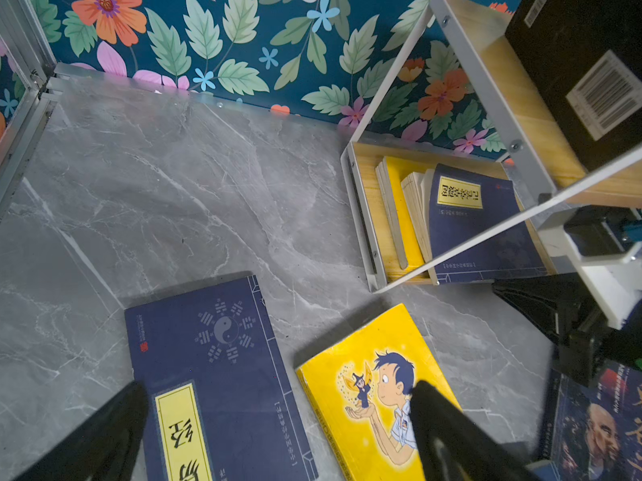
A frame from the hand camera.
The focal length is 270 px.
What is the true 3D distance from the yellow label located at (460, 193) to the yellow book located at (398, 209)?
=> 8.2 centimetres.
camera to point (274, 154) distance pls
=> 38.6 centimetres.
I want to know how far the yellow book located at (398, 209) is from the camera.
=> 35.2 centimetres.
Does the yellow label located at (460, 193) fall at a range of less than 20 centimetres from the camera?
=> No.
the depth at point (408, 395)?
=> 30.0 centimetres.
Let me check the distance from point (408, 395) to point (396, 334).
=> 5.8 centimetres.
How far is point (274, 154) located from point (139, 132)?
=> 17.9 centimetres.
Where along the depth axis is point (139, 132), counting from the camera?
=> 31.7 centimetres.
